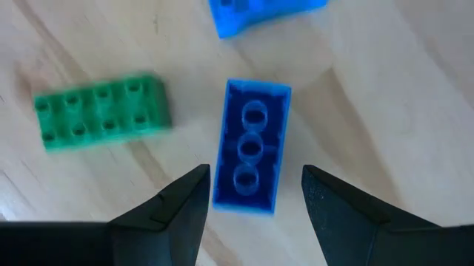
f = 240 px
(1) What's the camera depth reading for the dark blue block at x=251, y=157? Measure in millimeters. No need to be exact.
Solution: 116
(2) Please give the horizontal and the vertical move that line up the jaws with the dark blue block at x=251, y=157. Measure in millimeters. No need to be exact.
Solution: 4 to the left, 6 up
